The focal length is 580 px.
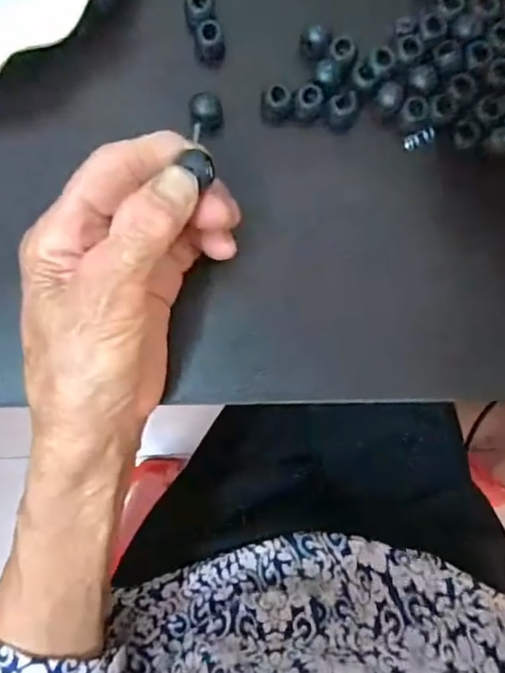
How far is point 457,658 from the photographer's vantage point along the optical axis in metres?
0.290

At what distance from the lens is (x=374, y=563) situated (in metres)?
0.350

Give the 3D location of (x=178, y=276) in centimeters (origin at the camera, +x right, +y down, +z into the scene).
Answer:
(-3.4, -2.7, 26.6)

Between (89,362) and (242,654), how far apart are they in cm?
19.9

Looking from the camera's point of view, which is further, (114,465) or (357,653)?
(357,653)

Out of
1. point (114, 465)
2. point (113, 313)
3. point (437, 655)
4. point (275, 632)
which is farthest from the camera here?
point (275, 632)

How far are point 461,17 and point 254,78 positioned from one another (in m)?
0.101

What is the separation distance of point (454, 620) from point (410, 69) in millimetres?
281

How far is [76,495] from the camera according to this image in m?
0.241

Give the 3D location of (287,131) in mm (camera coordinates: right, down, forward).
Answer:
(17, -101, 295)

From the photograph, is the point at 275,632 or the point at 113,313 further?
the point at 275,632

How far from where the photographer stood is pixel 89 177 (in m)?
0.225

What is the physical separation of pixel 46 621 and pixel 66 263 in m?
0.166

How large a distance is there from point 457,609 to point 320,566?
0.093 meters

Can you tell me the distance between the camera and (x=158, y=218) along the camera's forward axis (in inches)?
8.26

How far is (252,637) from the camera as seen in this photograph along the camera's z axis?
1.065ft

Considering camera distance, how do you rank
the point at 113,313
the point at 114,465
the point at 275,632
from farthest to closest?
the point at 275,632
the point at 114,465
the point at 113,313

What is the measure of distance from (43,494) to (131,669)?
168mm

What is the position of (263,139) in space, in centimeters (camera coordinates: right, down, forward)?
(0.5, -9.8, 29.4)

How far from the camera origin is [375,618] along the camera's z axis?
33.1cm

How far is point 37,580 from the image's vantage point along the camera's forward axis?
253 mm

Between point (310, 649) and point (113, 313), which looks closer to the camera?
point (113, 313)

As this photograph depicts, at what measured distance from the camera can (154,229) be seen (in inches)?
8.27
